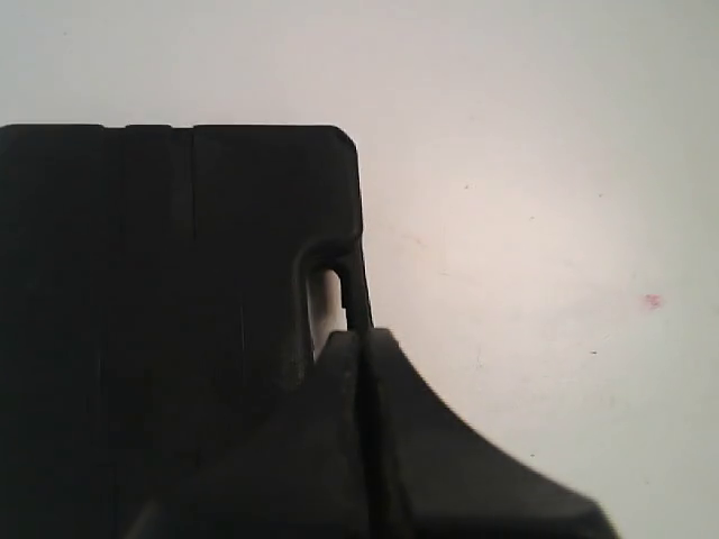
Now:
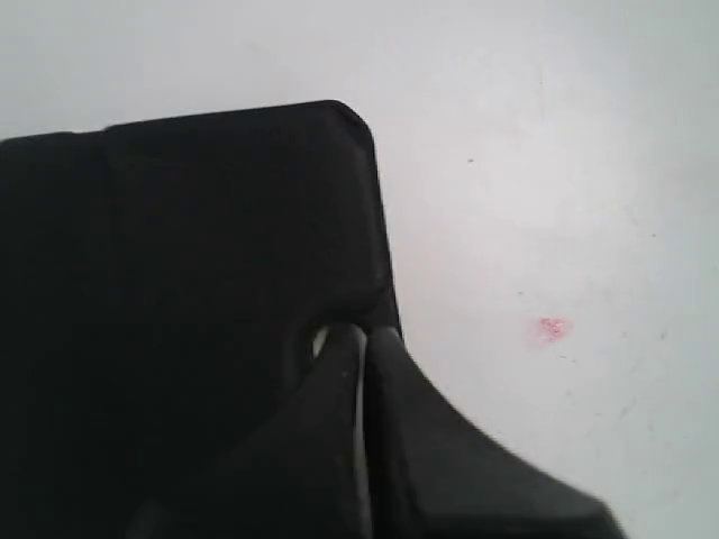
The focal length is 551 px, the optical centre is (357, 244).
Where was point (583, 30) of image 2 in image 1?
[650, 126]
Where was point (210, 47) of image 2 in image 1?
[440, 109]
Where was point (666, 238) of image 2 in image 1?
[703, 250]
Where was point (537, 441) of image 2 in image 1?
[638, 368]
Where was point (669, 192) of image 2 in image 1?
[702, 223]
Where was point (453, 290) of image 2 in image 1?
[584, 269]
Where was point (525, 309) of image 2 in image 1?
[627, 285]
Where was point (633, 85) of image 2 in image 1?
[678, 160]
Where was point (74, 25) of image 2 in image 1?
[361, 86]
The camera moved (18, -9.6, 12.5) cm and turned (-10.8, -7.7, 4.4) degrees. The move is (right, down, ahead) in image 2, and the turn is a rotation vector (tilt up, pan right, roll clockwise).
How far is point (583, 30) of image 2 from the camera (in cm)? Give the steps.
Match in image 1: (650, 126)
Lens distortion: small
Corrected for the turn = (650, 126) rotated by (10.8, 7.7, -4.4) degrees = (762, -35)
Shift in x = 762 - 583 = 179 px
Pixels from centre = 762 - 357 = 405 px
Depth = (focal length * move right - pixels from centre * move ahead) / shift = (551 * 18 - 405 * 12.5) / 179 = (9918 - 5062.5) / 179 = 4855.5 / 179 = 27.1 cm
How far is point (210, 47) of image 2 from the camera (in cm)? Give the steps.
Match in image 1: (440, 109)
Lens distortion: small
Corrected for the turn = (440, 109) rotated by (10.8, 7.7, -4.4) degrees = (511, -24)
Shift in x = 511 - 210 = 301 px
Pixels from centre = 511 - 357 = 154 px
Depth = (focal length * move right - pixels from centre * move ahead) / shift = (551 * 18 - 154 * 12.5) / 301 = (9918 - 1925) / 301 = 7993 / 301 = 26.6 cm
